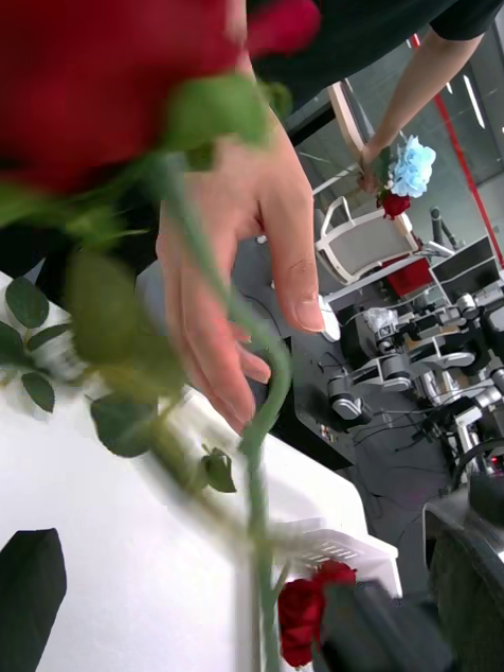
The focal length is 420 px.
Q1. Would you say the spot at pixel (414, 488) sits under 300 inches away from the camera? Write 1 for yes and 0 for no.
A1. 1

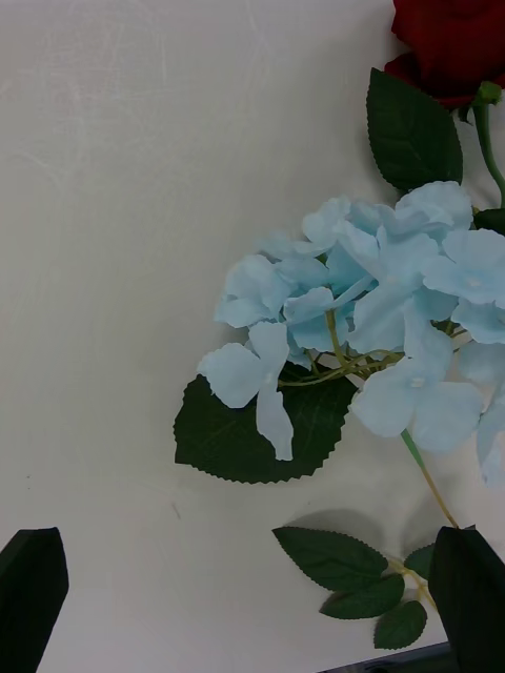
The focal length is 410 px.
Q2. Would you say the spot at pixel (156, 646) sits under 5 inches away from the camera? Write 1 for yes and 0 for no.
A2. 0

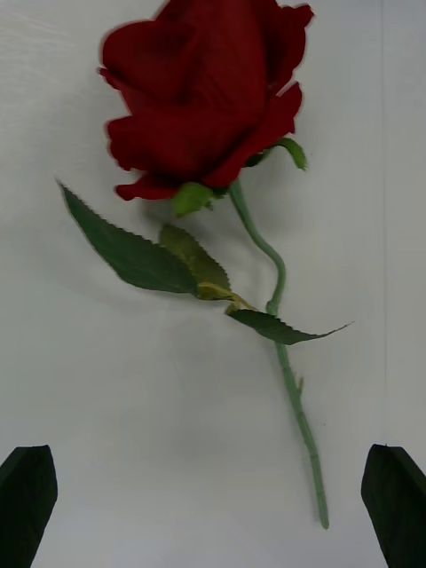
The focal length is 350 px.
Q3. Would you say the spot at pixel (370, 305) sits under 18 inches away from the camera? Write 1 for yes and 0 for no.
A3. 1

